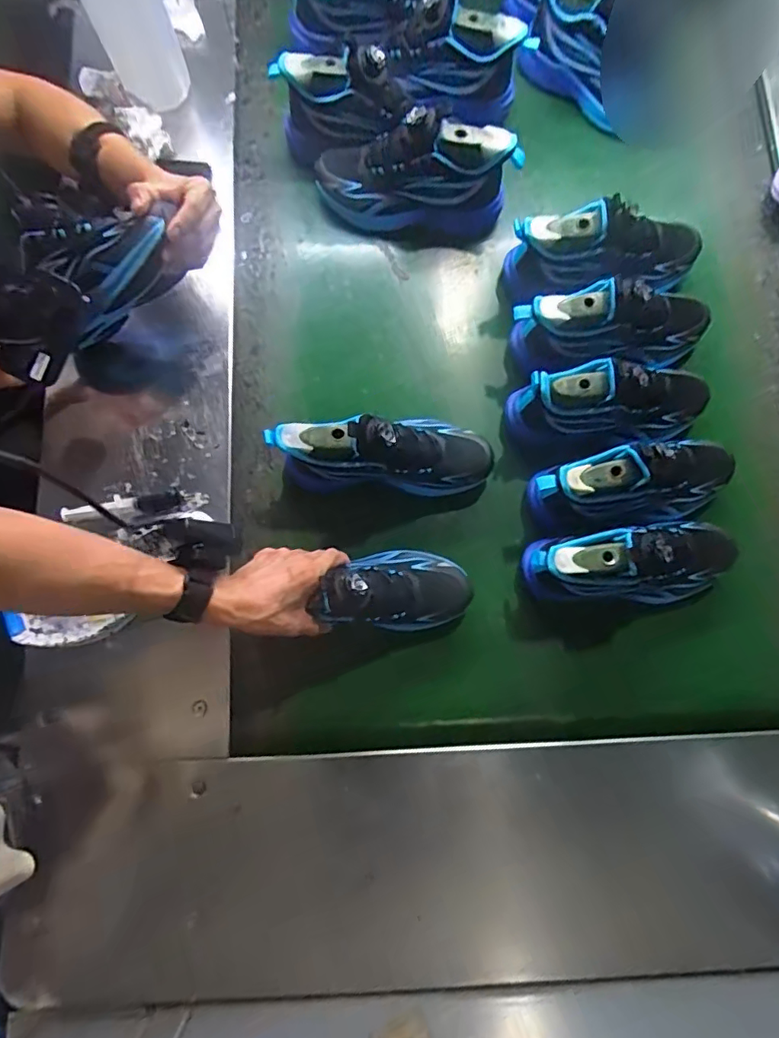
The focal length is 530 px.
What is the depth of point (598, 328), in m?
0.604
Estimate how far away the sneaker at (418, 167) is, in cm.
70.1
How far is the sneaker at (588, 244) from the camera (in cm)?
66.0
